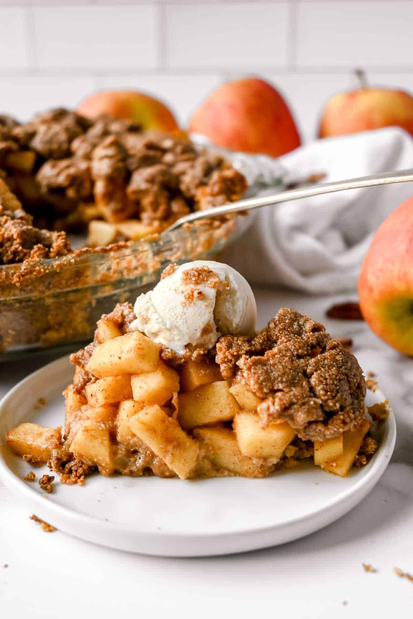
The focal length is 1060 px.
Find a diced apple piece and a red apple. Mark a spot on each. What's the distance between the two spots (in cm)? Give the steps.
Diced apple piece: pixel (166, 439), depth ≈ 37.9 cm
Red apple: pixel (247, 118), depth ≈ 71.8 cm
Difference across the image ≈ 18.2 cm
Depth difference = 71.8 - 37.9 = 33.9 cm
Straight-line distance = √(difference across the image² + depth difference²) = √(18.2² + 33.9²) = 38.5 cm
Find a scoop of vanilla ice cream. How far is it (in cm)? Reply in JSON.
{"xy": [196, 308], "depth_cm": 39.5}
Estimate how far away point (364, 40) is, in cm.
92.5
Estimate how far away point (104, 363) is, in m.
0.395
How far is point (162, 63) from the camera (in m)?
0.977
